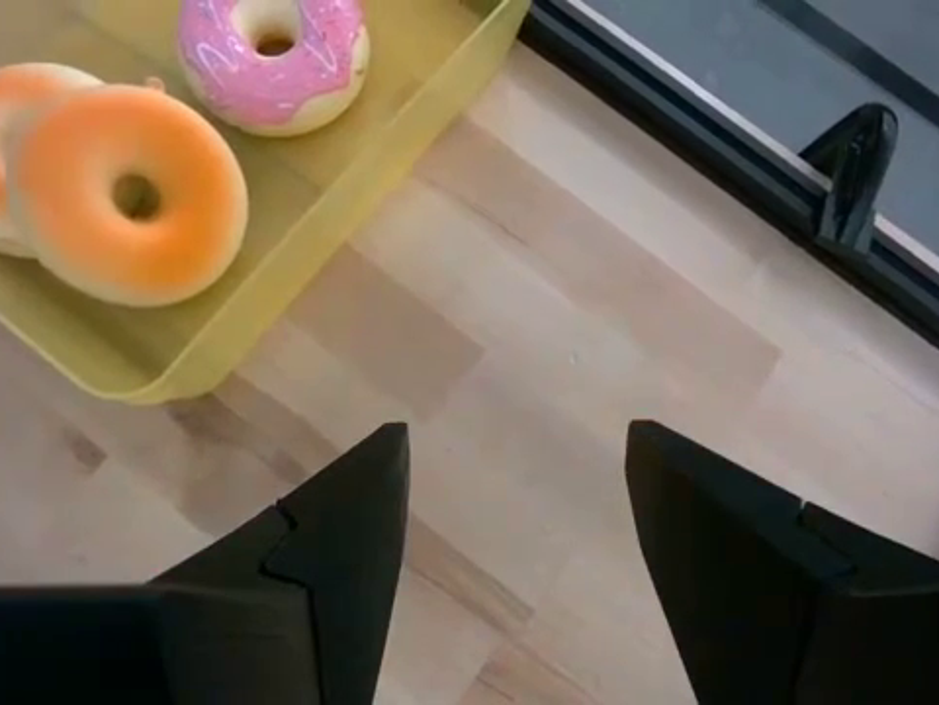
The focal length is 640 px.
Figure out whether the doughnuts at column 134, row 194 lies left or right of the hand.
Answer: The doughnuts at column 134, row 194? left.
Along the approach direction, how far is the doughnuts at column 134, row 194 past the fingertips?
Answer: Around 15.4 cm to go.
